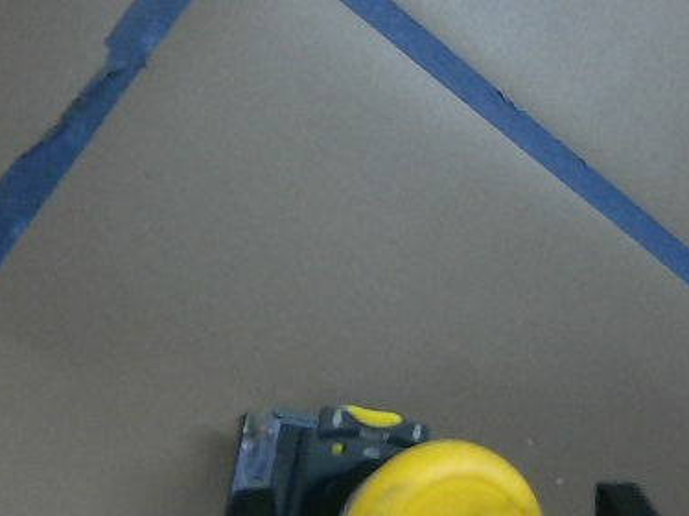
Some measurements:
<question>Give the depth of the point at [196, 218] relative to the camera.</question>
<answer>I'd estimate 7.8 in.</answer>
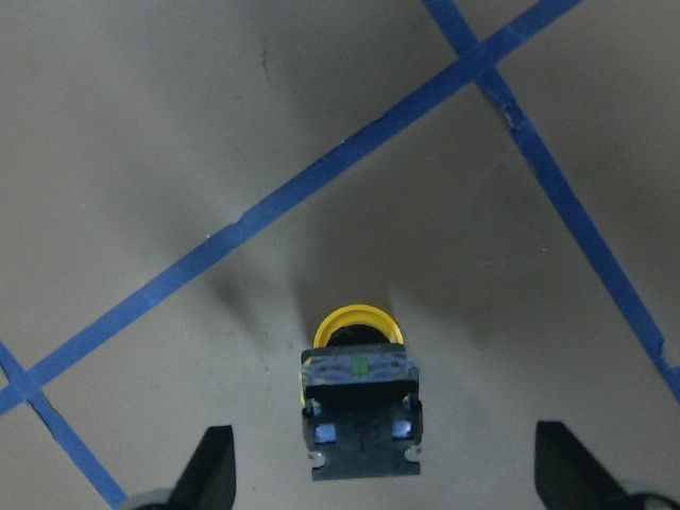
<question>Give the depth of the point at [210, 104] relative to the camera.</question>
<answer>I'd estimate 8.0 in.</answer>
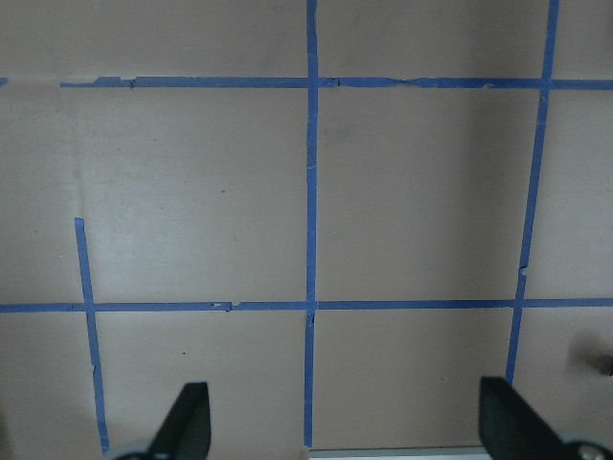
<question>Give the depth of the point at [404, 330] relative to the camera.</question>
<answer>I'd estimate 20.2 in.</answer>
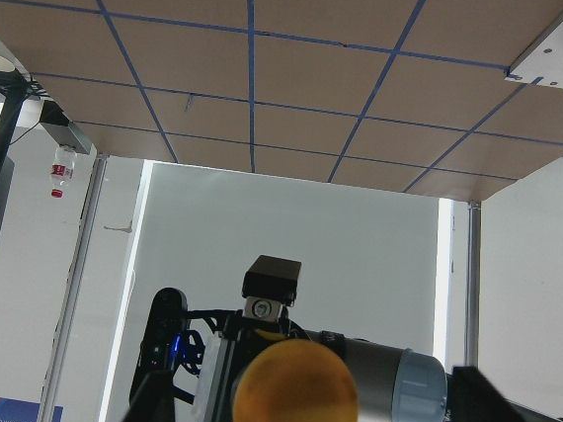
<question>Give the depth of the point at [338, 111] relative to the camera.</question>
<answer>I'd estimate 38.8 in.</answer>
